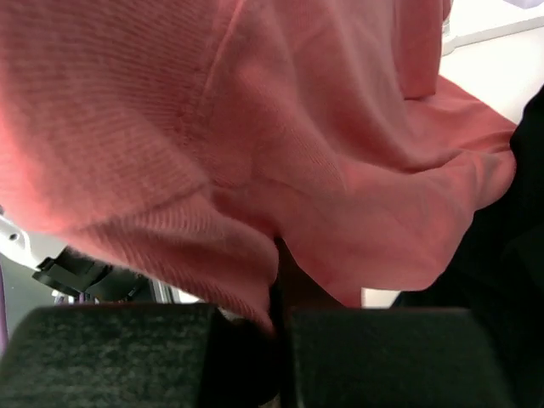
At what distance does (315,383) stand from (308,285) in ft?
0.215

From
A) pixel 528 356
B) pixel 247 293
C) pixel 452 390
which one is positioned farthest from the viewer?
pixel 528 356

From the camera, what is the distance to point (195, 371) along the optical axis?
0.032 meters

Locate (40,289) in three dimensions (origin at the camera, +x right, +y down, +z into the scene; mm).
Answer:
(-333, 117, 464)

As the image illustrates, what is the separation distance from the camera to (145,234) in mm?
91

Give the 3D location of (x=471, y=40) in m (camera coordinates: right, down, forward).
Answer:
(0.333, -0.282, 0.559)

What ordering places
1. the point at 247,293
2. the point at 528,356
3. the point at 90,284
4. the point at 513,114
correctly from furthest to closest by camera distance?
the point at 513,114, the point at 90,284, the point at 528,356, the point at 247,293

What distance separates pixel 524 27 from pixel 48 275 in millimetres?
762

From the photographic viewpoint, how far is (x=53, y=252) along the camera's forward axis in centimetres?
29.6

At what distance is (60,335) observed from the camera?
33mm

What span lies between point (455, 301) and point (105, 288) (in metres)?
0.378

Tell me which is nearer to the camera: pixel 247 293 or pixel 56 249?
pixel 247 293

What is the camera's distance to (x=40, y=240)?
0.930 ft

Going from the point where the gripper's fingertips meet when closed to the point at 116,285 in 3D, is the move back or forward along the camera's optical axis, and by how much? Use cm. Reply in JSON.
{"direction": "forward", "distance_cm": 24.5}

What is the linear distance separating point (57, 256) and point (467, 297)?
0.385 metres

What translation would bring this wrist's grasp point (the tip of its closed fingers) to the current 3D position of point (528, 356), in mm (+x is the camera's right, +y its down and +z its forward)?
(201, 102, 111)

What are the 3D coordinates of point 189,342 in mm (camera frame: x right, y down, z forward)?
(-9, 13, 32)

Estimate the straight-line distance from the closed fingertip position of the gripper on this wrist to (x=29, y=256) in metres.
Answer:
0.251

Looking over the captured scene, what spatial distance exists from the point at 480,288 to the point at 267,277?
0.960 feet

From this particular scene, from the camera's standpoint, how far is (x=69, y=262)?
313 mm

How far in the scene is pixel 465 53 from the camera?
55.0 centimetres

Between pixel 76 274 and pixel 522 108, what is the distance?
0.591 meters

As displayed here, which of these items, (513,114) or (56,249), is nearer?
(56,249)

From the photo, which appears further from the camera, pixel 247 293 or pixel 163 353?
pixel 247 293

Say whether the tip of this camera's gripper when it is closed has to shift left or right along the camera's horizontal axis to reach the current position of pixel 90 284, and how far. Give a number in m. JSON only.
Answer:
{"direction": "left", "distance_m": 0.204}

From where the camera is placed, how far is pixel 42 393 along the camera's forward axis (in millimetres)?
30

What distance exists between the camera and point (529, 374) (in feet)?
0.824
